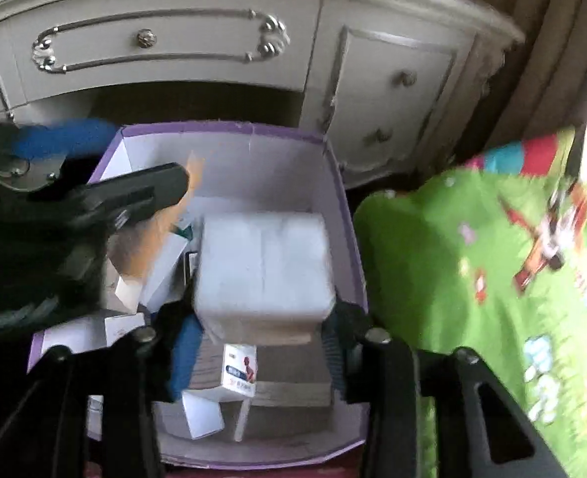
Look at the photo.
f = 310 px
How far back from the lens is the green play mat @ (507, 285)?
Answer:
24.4 cm
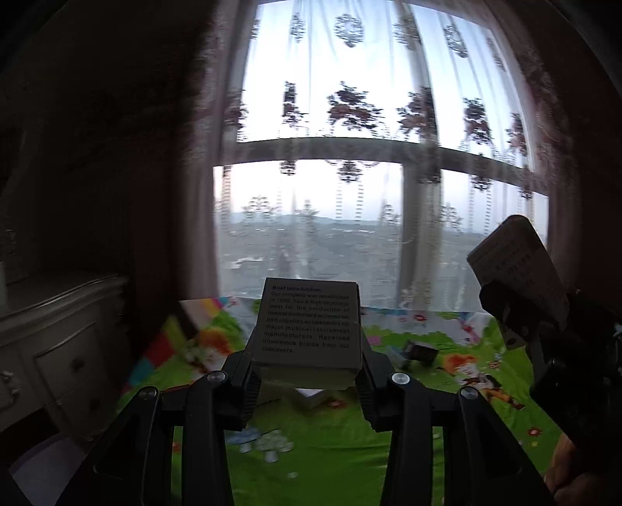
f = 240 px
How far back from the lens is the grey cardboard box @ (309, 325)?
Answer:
9.1 cm
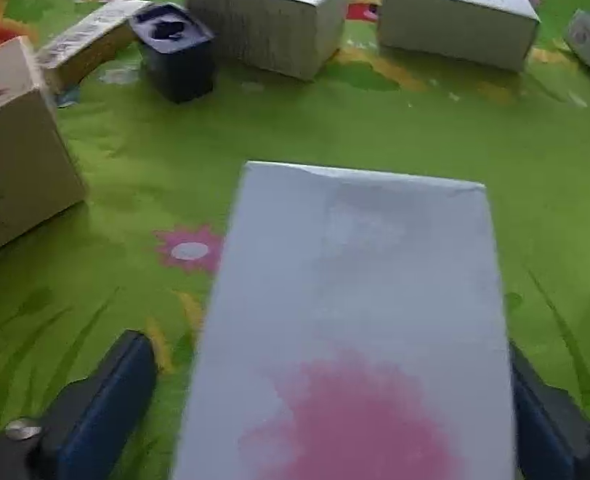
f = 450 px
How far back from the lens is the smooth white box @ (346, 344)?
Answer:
8.7 cm
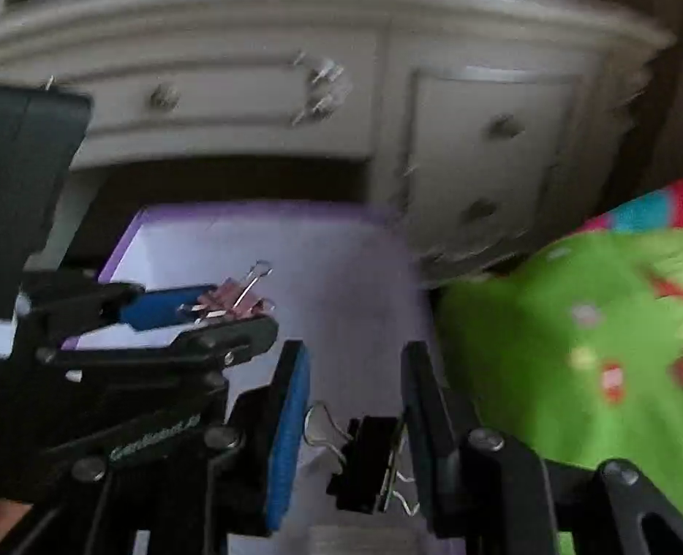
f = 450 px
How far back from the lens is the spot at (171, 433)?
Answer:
11.3 cm
